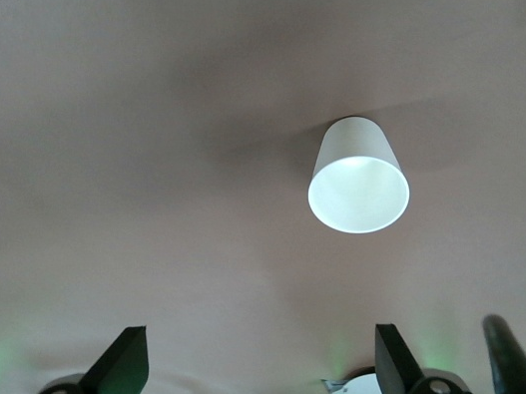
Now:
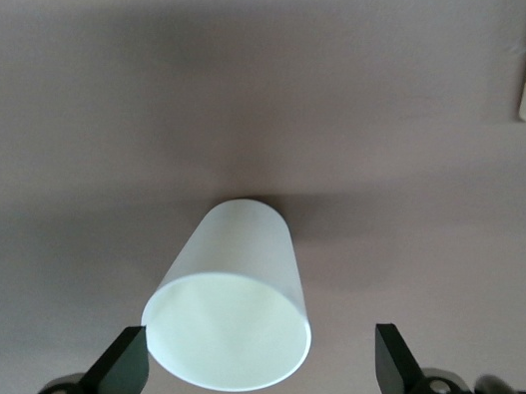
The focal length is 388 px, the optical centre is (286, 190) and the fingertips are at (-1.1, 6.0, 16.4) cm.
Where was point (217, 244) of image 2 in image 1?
[342, 145]
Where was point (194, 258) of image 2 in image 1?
[331, 154]
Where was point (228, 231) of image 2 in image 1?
[344, 136]
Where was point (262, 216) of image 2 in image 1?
[364, 125]
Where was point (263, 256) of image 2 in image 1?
[371, 147]
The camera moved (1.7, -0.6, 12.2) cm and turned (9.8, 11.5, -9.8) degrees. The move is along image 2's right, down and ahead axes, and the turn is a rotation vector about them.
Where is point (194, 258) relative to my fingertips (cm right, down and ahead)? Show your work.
Same point in image 1: (331, 154)
Lens distortion: small
Corrected for the turn = (331, 154) rotated by (-9.8, -11.5, 9.8) degrees = (253, 222)
Parallax in x = 253 − 194 = 59 px
Pixels from centre = 253 − 286 = -33 px
Depth = (focal length × move right − pixels from centre × move ahead) / parallax = (388 × 1.7 − (-33) × 12.2) / 59 = (659.6 − (-402.6)) / 59 = 1062.2 / 59 = 18.0 cm
Right of the camera = (x − centre x) × depth / focal length = (194 − 286) × 18.0 / 388 = -4.3 cm
Down from the camera = (y − centre y) × depth / focal length = (258 − 190) × 18.0 / 388 = 3.2 cm
From the fingertips = (right, down, depth) − fingertips = (-4.3, 3.2, 18.0) − (-1.1, 6.0, 16.4) = (-3.2, -2.8, 1.6) cm
Between the fingers? no
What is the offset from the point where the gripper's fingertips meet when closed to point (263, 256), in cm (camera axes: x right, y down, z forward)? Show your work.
Same point in image 1: (371, 147)
Lens distortion: small
Corrected for the turn = (371, 147) rotated by (-9.8, -11.5, 9.8) degrees = (292, 222)
Parallax in y = 222 − 256 = -34 px
Pixels from centre = 222 − 190 = 32 px
Depth = (focal length × move down − pixels from centre × move ahead) / parallax = (388 × (-0.6) − 32 × 12.2) / (-34) = (-232.8 − 390.4) / (-34) = -623.2 / (-34) = 18.3 cm
Right of the camera = (x − centre x) × depth / focal length = (263 − 286) × 18.3 / 388 = -1.1 cm
Down from the camera = (y − centre y) × depth / focal length = (256 − 190) × 18.3 / 388 = 3.1 cm
From the fingertips = (right, down, depth) − fingertips = (-1.1, 3.1, 18.3) − (-1.1, 6.0, 16.4) = (0.0, -2.9, 1.9) cm
Between the fingers? no
